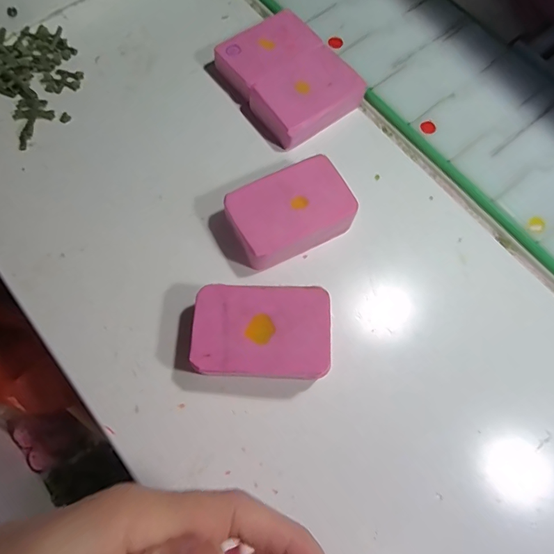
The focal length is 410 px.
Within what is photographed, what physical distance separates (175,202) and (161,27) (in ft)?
0.497

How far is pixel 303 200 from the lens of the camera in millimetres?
237

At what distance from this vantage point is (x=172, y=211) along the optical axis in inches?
10.10

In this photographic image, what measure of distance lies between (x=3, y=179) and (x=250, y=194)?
0.159m

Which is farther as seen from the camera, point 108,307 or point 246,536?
point 108,307

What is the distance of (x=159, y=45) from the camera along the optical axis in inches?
11.75

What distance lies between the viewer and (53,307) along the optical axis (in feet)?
0.763

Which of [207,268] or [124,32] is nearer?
[207,268]

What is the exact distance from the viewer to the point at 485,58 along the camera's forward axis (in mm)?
307

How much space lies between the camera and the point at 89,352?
8.83 inches

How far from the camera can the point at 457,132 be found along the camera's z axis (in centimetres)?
27.9

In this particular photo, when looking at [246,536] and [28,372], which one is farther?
[28,372]

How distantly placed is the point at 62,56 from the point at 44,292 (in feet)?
0.580

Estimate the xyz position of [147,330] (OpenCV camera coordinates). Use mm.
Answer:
(-73, 31, 232)

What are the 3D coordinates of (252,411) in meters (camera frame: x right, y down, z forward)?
(-0.013, 0.073, 0.220)

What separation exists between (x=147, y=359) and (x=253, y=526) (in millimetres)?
114

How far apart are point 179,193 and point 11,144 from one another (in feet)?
0.380

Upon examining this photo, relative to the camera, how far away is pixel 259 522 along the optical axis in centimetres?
14.1

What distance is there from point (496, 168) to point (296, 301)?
17.3 centimetres

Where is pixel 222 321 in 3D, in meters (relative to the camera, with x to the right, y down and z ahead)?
(-0.028, 0.023, 0.211)

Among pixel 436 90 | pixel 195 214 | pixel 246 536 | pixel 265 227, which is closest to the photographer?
pixel 246 536

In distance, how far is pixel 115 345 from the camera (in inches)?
8.94

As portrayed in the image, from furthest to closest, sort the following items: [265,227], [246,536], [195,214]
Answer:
[195,214]
[265,227]
[246,536]
